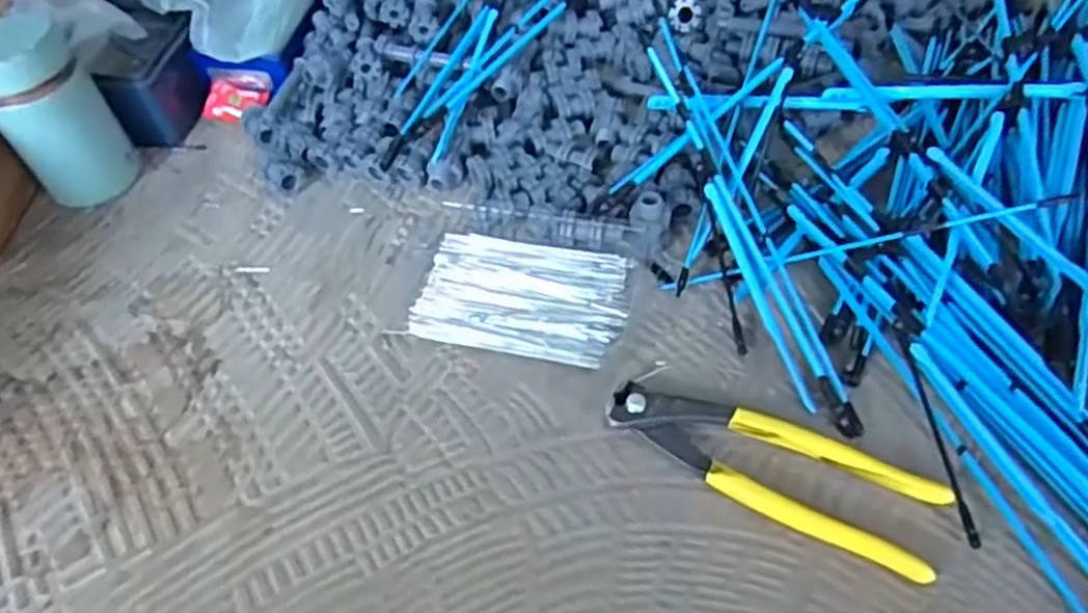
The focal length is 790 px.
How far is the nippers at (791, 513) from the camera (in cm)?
39.3
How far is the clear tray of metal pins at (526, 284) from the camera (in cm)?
47.9
